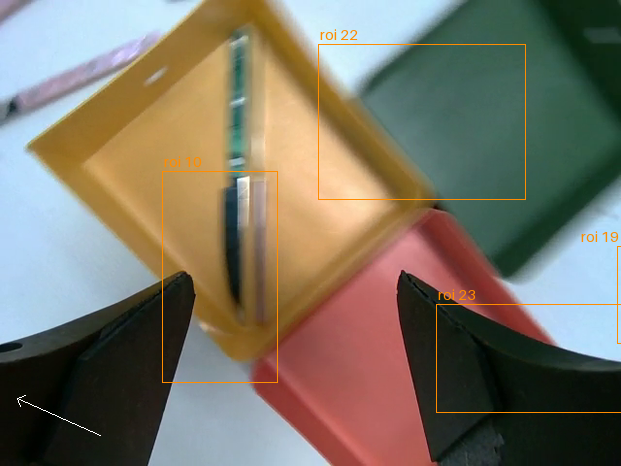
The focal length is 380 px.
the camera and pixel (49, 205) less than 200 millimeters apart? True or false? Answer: False.
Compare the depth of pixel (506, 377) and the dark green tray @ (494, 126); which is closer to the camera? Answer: pixel (506, 377)
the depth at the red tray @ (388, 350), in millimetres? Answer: 335
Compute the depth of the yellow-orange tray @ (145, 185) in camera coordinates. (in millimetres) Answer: 306
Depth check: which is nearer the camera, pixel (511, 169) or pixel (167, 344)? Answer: pixel (167, 344)
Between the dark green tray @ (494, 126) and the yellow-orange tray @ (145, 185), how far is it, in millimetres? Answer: 302
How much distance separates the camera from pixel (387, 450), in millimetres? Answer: 340
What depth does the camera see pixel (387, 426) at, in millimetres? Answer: 339
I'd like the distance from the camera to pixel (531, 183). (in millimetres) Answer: 337
